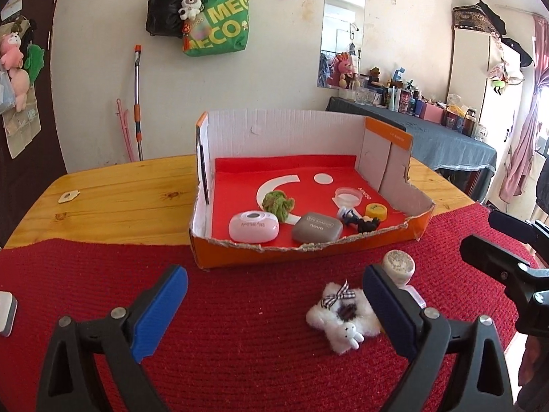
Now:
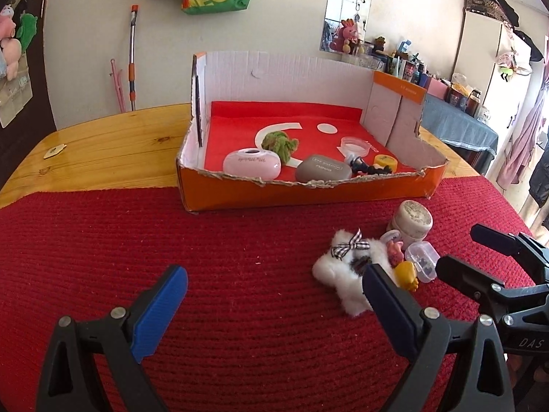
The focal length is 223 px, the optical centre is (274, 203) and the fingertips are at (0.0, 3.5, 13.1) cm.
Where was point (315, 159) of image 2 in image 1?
[309, 218]
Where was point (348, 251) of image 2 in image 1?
[336, 301]
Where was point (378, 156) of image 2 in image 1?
[369, 206]
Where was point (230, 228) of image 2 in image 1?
[237, 283]
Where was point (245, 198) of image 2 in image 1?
[249, 260]
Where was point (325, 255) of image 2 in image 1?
[316, 306]
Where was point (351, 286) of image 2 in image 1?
[337, 330]
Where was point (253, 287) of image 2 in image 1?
[257, 332]
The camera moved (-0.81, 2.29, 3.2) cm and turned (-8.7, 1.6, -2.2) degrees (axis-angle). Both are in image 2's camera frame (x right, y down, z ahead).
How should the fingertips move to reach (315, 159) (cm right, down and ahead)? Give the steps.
Match in image 1: (309, 218)
Lens distortion: small
Without the rotation = (309, 218) rotated by (8.7, -1.6, 2.2) degrees = (303, 185)
Parallax in y = 185 - 159 = 26 px
Pixels from centre = 185 - 203 = -18 px
Depth = (focal length * move down - pixels from centre * move ahead) / parallax = (223 * 2.29 - (-18) * 3.2) / 26 = (510.67 - (-57.6)) / 26 = 568.27 / 26 = 21.9 cm
Right of the camera = (x - centre x) * depth / focal length = (315 - 274) * 21.9 / 223 = 4.0 cm
Down from the camera = (y - centre y) * depth / focal length = (159 - 203) * 21.9 / 223 = -4.3 cm
From the fingertips = (right, down, depth) - fingertips = (4.0, -4.3, 21.9) - (0.0, 3.5, 13.1) = (4.0, -7.8, 8.8) cm
Between the fingers? no
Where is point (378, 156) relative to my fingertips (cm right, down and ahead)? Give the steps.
Match in image 1: (369, 206)
Lens distortion: too large to triangulate
Depth ~ 24.7 cm
Right of the camera ~ 12.7 cm
Down from the camera ~ -5.7 cm
From the fingertips = (right, down, depth) - fingertips = (12.7, -5.7, 24.7) - (0.0, 3.5, 13.1) = (12.7, -9.2, 11.6) cm
Between the fingers? no
